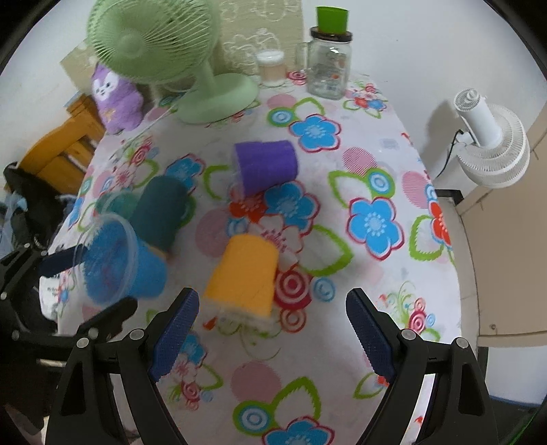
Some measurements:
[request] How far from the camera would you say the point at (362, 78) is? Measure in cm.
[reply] 36.1 centimetres.
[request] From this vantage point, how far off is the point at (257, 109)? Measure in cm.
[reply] 33.8 centimetres.
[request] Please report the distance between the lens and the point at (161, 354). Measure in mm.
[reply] 66 millimetres.
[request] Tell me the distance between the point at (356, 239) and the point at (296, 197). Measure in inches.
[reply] 3.6 inches.
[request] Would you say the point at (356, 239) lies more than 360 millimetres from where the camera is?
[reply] No.
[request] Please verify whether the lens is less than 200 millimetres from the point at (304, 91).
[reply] No.
